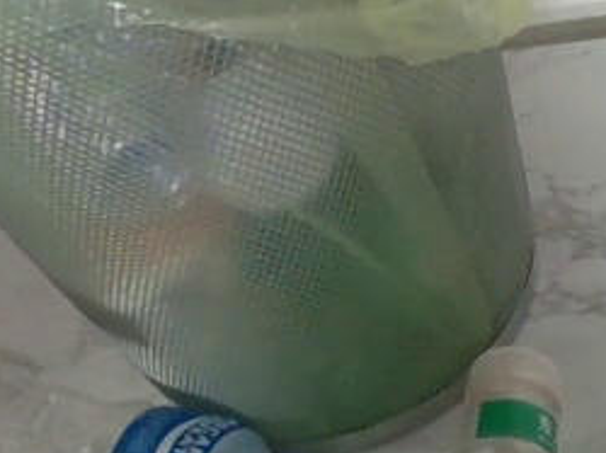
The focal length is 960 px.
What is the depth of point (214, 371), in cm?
40.3
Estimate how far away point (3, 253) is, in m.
0.63
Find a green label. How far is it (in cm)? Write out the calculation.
Location: (500, 417)
Endpoints: (479, 414), (555, 432)
Size in pixels = sqrt((555 - 479)^2 + (432 - 414)^2) = 78 px
Physical size: about 3.1 cm
Depth = focal length * physical size / size in pixels = 960 * 3.1 / 78 = 38.2 cm
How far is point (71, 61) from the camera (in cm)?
26.7
